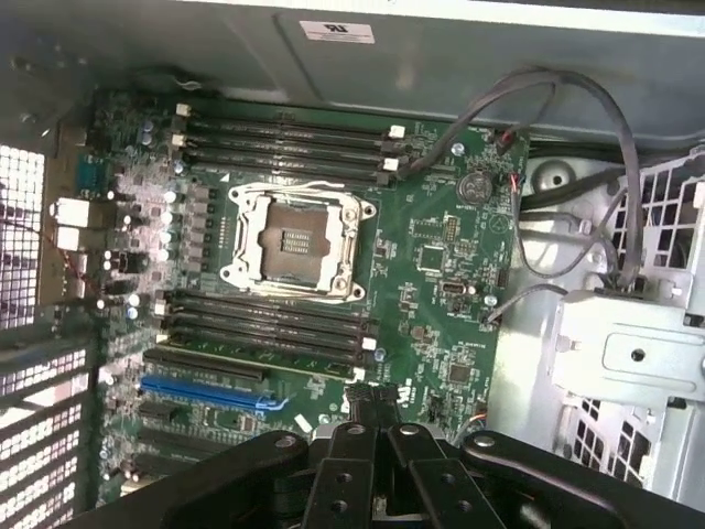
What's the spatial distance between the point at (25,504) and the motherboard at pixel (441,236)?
Roughly 32.1 cm in a straight line.
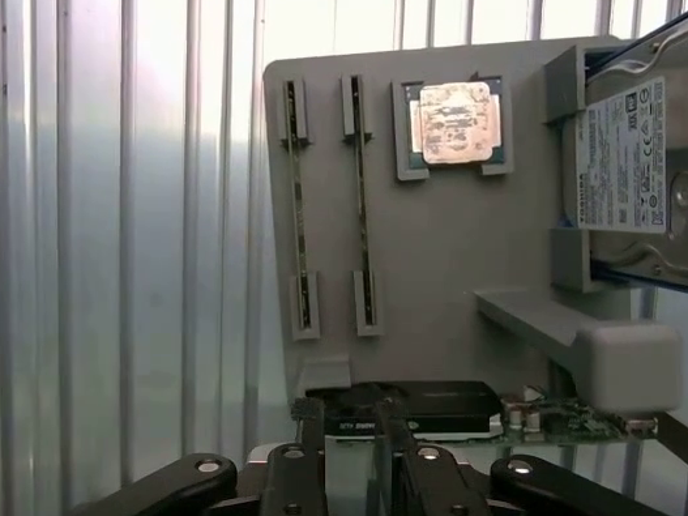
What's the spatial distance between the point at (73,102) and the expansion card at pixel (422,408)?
Roughly 26.6 cm in a straight line.
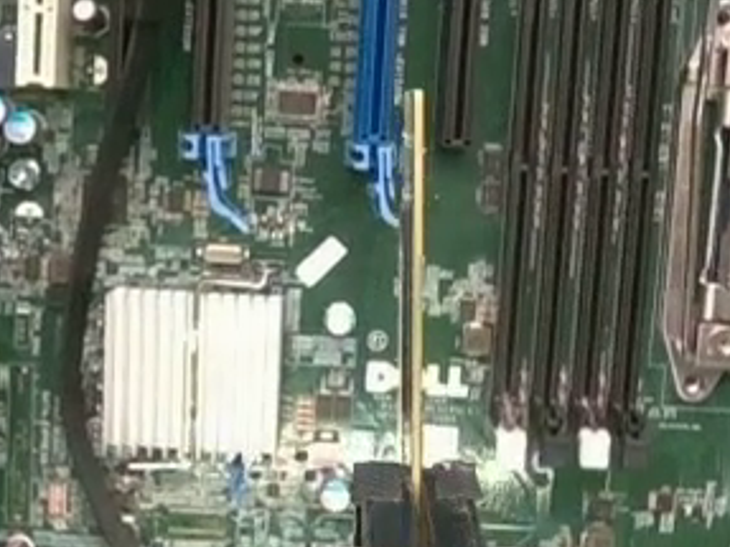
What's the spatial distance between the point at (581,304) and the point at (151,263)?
Roughly 11.0 cm in a straight line.
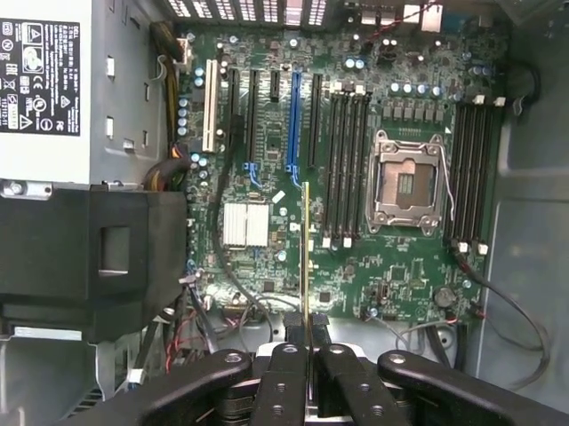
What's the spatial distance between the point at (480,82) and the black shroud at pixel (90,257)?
Roughly 37.4 cm in a straight line.
